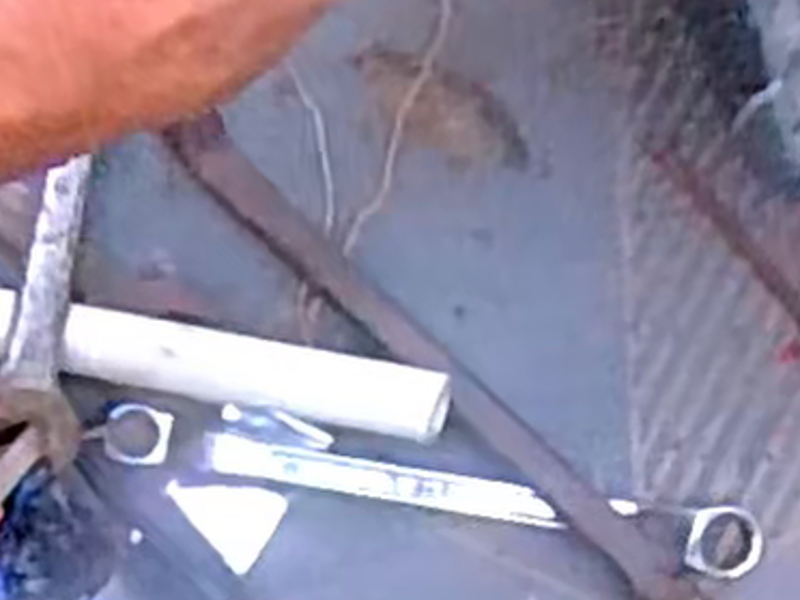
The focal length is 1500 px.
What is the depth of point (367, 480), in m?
0.445
